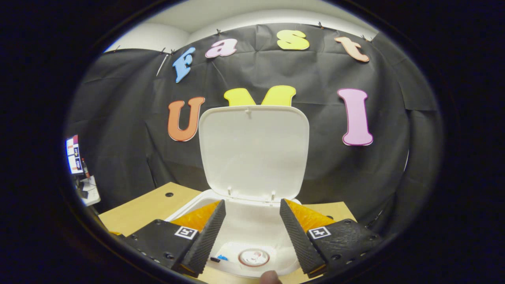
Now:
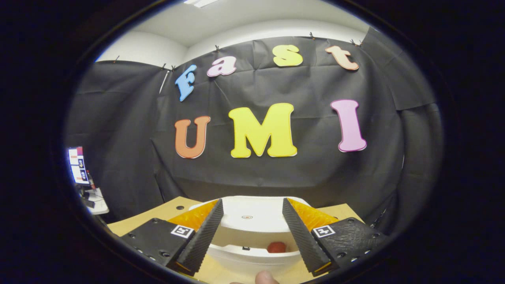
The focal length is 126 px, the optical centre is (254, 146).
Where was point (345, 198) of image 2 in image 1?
[343, 195]
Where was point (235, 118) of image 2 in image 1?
[230, 99]
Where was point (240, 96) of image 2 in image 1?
[238, 77]
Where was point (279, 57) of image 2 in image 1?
[284, 40]
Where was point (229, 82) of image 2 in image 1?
[227, 63]
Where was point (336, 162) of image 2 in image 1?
[339, 155]
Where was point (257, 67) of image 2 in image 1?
[259, 49]
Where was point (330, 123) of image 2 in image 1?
[335, 112]
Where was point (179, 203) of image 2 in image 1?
[169, 189]
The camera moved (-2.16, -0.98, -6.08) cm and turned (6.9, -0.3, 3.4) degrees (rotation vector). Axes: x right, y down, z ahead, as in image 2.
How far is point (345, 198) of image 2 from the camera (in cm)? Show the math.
Same point in image 1: (343, 195)
Lens distortion: too large to triangulate
Estimated depth ~ 51.9 cm
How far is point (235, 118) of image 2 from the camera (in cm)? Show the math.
Same point in image 1: (230, 99)
Lens distortion: too large to triangulate
Estimated depth ~ 68.0 cm
